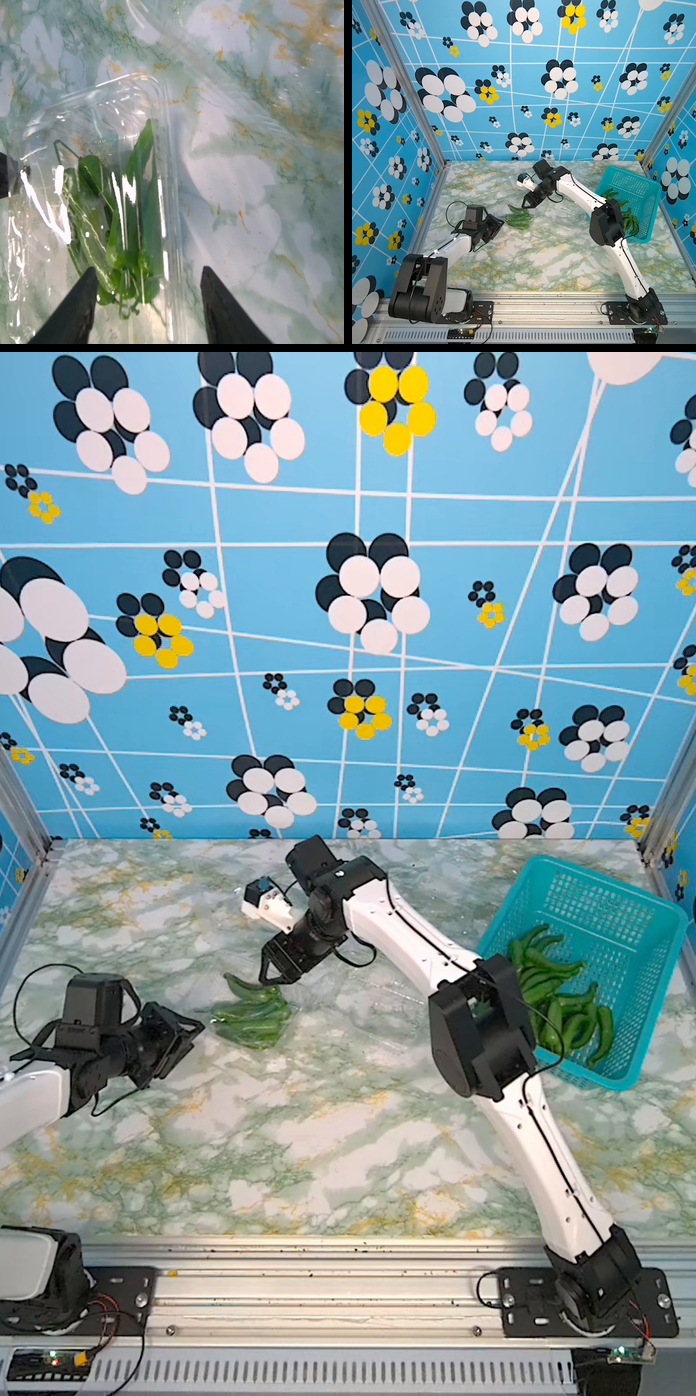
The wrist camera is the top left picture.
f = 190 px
camera-to-point (244, 42) distance	159 millimetres
depth at point (315, 291)	142 millimetres
straight-line distance point (317, 141) to point (34, 23)	317 millimetres
viewer distance to point (268, 156)	152 millimetres
Euclidean distance point (268, 156) to point (305, 232)	52 millimetres
